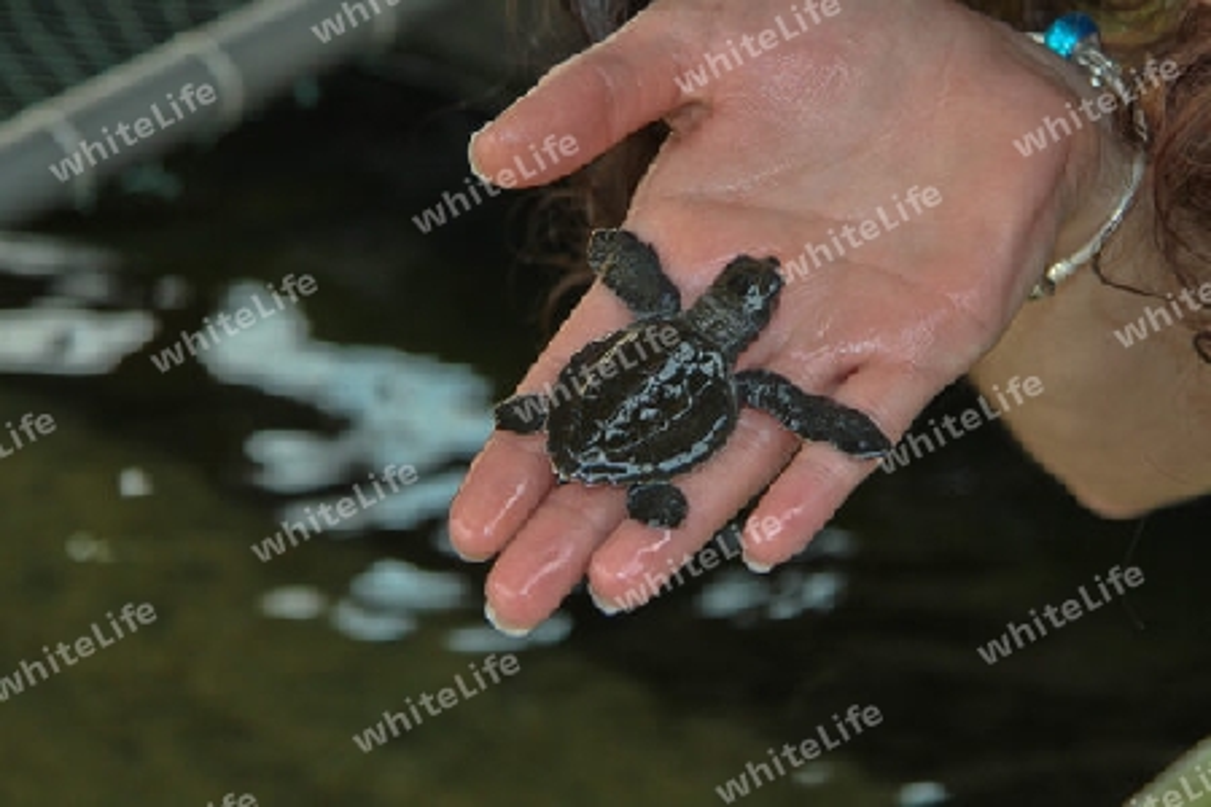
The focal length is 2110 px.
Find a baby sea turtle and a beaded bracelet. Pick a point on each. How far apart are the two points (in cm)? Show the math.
Baby sea turtle: pixel (671, 383), depth ≈ 50.0 cm
Beaded bracelet: pixel (1102, 73), depth ≈ 52.7 cm
Gap across the image ≈ 13.4 cm
Depth gap = 52.7 - 50.0 = 2.7 cm
Distance = √(gap across the image² + depth gap²) = √(13.4² + 2.7²) = 13.7 cm
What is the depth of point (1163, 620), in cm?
71.1
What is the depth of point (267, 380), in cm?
76.4
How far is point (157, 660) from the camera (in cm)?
69.0
